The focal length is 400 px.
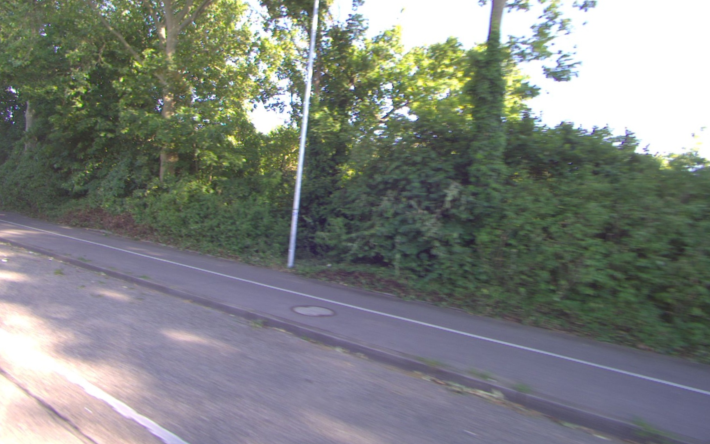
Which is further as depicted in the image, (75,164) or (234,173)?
(75,164)

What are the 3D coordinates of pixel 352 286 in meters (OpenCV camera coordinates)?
(-0.07, 1.46, 9.48)

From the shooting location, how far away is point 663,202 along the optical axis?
23.8 ft

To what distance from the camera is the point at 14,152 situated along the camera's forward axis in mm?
21677

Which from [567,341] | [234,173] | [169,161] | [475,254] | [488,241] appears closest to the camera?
[567,341]

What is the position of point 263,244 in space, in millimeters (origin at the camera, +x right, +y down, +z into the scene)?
(-2608, 628, 11378)

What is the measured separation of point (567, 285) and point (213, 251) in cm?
938

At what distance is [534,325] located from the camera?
7.38 m

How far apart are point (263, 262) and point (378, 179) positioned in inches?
156

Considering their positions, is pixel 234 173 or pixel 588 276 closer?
pixel 588 276

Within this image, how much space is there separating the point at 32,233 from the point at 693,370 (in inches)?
672

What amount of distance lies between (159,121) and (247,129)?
19.7 feet

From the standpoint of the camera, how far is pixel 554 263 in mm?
7414

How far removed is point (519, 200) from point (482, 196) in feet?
2.34

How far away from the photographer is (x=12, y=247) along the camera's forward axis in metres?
10.6

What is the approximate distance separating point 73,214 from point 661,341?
1921 centimetres

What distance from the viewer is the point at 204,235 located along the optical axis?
1253cm

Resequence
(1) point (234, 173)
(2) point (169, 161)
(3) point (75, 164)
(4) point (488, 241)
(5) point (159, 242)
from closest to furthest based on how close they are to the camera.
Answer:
(4) point (488, 241), (5) point (159, 242), (2) point (169, 161), (1) point (234, 173), (3) point (75, 164)

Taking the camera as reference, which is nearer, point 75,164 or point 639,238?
point 639,238

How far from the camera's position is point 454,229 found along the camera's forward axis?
28.5 feet

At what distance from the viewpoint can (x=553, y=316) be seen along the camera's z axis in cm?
740

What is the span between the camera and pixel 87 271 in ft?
28.4

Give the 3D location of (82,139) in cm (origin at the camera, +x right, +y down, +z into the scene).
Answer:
(-1147, -333, 1684)
